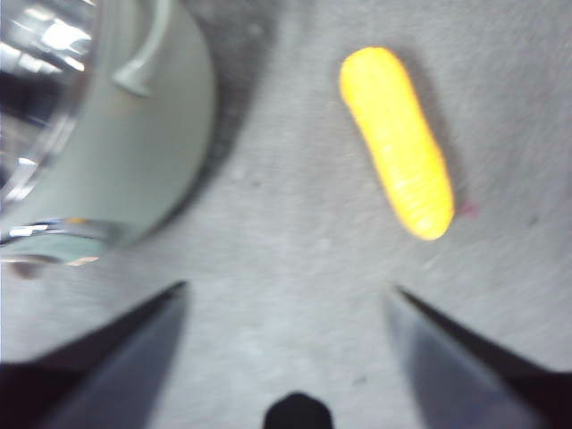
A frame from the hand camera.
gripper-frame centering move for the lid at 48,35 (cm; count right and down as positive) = -19.3, -8.8
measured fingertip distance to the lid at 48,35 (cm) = 32.3
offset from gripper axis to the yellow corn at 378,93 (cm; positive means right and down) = +5.5, -5.0
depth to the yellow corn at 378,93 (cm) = 26.4
